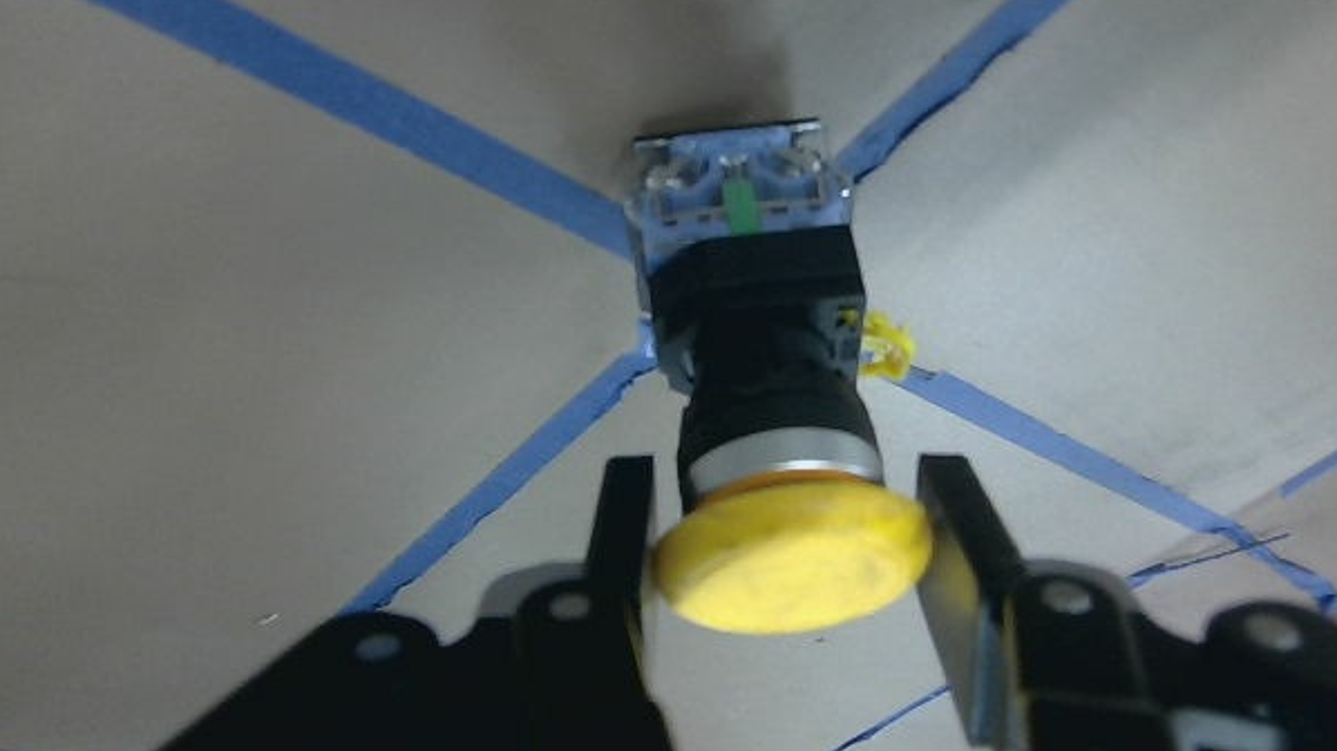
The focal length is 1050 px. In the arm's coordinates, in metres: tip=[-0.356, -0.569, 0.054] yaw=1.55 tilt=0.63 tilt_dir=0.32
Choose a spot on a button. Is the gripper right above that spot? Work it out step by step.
Button: at (765, 322)
Where the gripper would land: (788, 505)
Offset right in the image ≈ -0.001 m
Offset up in the image ≈ 0.028 m
Image right, in the arm's axes = (cos(yaw), sin(yaw)) = (cos(1.55), sin(1.55)) = (0.021, 1.000)
Image up, in the arm's axes = (-sin(yaw), cos(yaw)) = (-1.000, 0.021)
Move = offset right * image right + offset up * image up = -0.001 * (0.021, 1.000) + 0.028 * (-1.000, 0.021) = (-0.028, 0.000) m
Target = tip + move = (-0.356, -0.569) + (-0.028, 0.000) = (-0.384, -0.569) m
Length of the move = sqrt((-0.028)^2 + 0.000^2) = 0.028 m
Lined up (within 0.02 m)? 0.028 >= 0.02, so no
